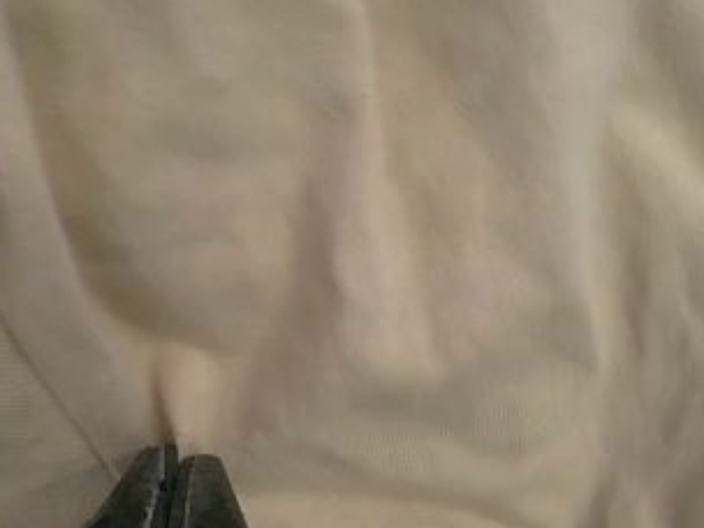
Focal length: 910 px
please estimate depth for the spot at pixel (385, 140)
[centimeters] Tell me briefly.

The depth of the spot at pixel (385, 140) is 15.8 cm.

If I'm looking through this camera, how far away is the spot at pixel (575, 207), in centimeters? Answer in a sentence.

From the lens, the spot at pixel (575, 207) is about 16.7 cm away.

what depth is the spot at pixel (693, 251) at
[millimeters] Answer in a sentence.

From the viewpoint of this photo, the spot at pixel (693, 251) is 175 mm away.

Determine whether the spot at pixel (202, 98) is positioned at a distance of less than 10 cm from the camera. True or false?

false

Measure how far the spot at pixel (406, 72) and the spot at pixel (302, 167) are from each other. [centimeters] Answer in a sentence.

In the real scene, the spot at pixel (406, 72) and the spot at pixel (302, 167) are separated by 2.4 cm, point to point.

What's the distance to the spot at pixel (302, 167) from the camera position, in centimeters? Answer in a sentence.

The distance between the lens and the spot at pixel (302, 167) is 15.4 cm.

